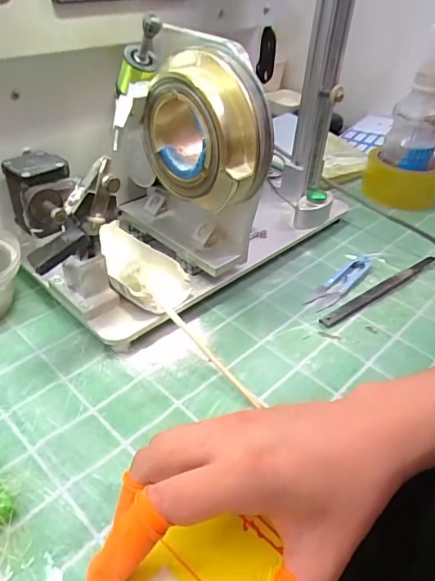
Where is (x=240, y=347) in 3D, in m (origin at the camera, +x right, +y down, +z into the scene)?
(0.020, 0.048, 0.388)

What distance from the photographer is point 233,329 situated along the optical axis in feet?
1.325

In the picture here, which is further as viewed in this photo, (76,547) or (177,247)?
(177,247)

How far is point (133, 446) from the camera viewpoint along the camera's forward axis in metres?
0.309

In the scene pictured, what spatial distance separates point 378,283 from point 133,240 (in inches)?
9.72

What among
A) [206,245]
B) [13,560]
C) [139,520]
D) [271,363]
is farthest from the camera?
[206,245]

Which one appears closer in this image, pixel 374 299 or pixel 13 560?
pixel 13 560

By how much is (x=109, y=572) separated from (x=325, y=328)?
26.5cm

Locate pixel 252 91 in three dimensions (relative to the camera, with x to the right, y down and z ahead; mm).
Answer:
(24, -137, 315)

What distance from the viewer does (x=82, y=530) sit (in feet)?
0.863

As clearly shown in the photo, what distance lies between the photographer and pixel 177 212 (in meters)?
0.464

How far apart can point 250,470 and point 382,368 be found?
0.670 feet

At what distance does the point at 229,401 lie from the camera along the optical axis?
0.346 metres

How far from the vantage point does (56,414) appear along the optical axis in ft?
1.060

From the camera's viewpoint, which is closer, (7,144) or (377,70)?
(7,144)

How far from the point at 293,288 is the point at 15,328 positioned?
0.259m

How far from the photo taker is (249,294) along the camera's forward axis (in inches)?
17.54

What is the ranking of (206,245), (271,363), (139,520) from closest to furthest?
1. (139,520)
2. (271,363)
3. (206,245)

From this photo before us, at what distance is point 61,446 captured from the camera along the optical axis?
0.304m

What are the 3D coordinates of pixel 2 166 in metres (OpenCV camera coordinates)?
(-0.183, -0.105, 0.389)

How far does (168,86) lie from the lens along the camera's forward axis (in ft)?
1.093

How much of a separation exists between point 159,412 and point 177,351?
6.2 cm

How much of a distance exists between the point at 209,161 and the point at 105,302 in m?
0.141
